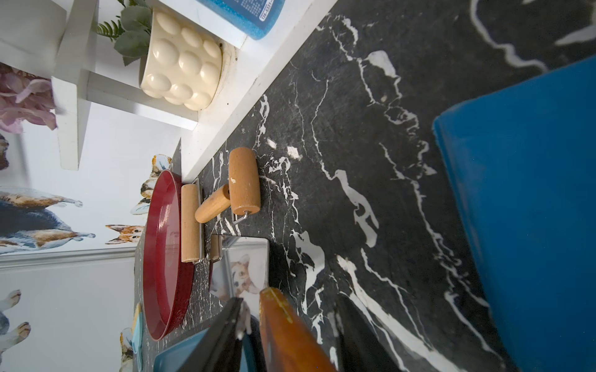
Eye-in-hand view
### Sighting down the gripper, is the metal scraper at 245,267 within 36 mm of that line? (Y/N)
N.

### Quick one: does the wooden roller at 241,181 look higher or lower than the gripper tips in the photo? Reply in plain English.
In the photo, the wooden roller at 241,181 appears higher than the gripper tips.

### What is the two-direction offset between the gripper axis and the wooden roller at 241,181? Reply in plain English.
Getting the TCP in line with the wooden roller at 241,181 takes 46 mm left and 6 mm up.

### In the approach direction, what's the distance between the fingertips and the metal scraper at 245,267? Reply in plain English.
For the fingertips to be even with the metal scraper at 245,267, the arm must advance 86 mm.

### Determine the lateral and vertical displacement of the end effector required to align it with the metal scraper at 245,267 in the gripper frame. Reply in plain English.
In the gripper frame, pointing the fingers straight at the metal scraper at 245,267 calls for a shift of 44 mm left and 67 mm down.

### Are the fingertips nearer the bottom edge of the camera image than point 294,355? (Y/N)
N.

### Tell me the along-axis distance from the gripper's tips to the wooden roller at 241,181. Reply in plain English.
Only counting the approach direction, the wooden roller at 241,181 is forward of the fingertip plane by 115 mm.

